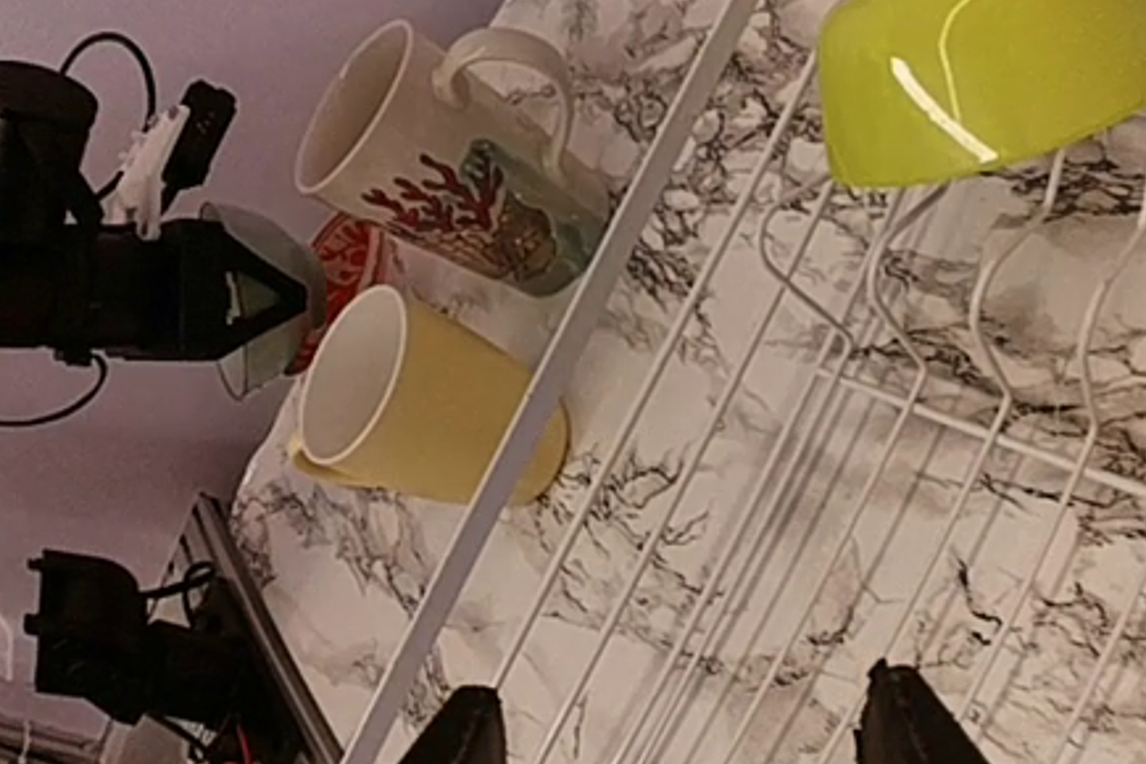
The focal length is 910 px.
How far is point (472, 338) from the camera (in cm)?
38.0
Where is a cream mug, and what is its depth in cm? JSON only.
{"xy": [412, 146], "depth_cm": 37.7}
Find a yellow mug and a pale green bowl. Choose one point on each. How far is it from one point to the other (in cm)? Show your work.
Yellow mug: at (407, 404), depth ≈ 33.7 cm
Pale green bowl: at (986, 48), depth ≈ 20.6 cm
Difference in the image plane ≈ 20.5 cm
Depth difference = 33.7 - 20.6 = 13.1 cm
Straight-line distance = √(difference in the image plane² + depth difference²) = √(20.5² + 13.1²) = 24.3 cm
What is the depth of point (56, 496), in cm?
60.8
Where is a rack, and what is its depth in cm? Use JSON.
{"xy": [952, 462], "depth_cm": 28.0}
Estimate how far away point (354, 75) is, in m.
0.429
